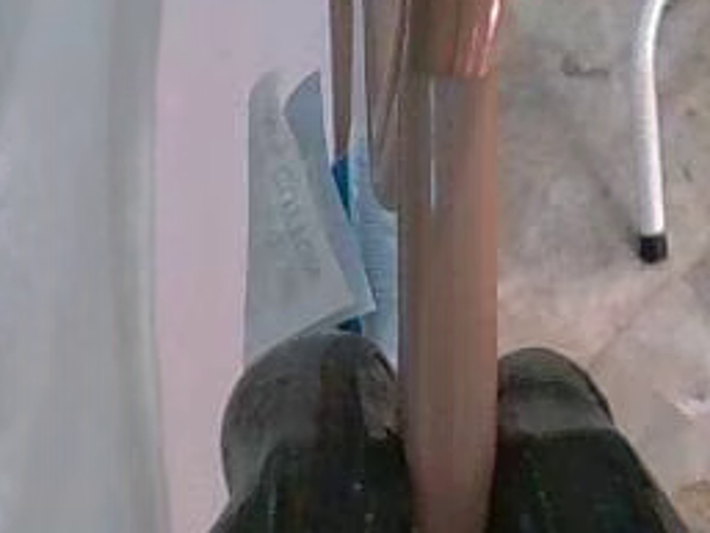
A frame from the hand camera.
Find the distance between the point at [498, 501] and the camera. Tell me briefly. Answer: The point at [498, 501] appears at a camera distance of 68mm.
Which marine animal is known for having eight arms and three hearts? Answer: The octopus
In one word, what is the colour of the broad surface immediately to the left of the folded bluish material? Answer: Pink
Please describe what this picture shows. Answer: The picture shows two dark, rounded gripper fingers on either side of a smooth brownish bar, with folded pale bluish material on a pinkish surface to the left and a mottled floor to the right.
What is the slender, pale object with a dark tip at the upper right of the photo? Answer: It appears to be a metal tube or leg with a black end cap.
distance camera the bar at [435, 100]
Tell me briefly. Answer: The bar at [435, 100] sits 67mm from the camera.
